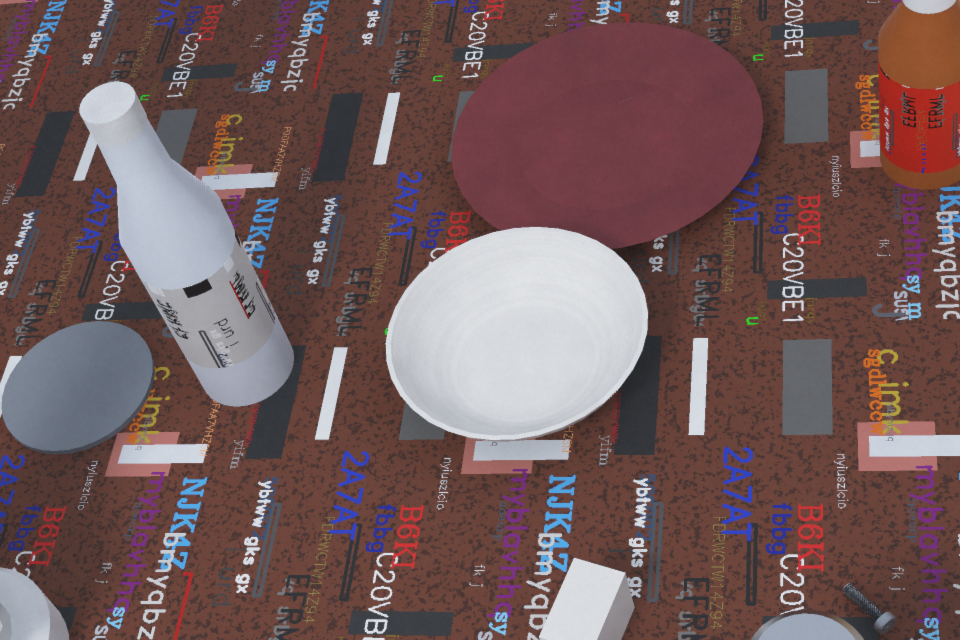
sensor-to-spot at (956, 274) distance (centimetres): 94.1
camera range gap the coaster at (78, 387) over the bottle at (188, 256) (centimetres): 13.6
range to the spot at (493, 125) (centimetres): 107.8
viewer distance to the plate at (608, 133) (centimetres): 106.2
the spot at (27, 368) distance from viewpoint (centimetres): 103.8
